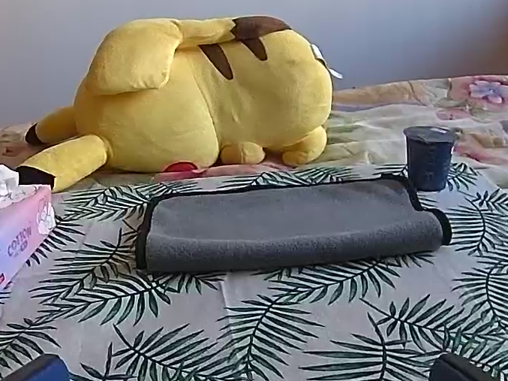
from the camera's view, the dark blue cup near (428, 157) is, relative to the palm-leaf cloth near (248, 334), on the right.
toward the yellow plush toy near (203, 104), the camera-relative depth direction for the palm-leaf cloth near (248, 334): farther
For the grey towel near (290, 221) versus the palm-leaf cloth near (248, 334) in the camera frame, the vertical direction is up.
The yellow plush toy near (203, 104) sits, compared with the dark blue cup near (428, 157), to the left in the photo.
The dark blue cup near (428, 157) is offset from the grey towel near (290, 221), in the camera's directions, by 170 mm right, 77 mm up and 74 mm forward.
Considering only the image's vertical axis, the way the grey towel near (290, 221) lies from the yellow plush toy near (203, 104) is down.
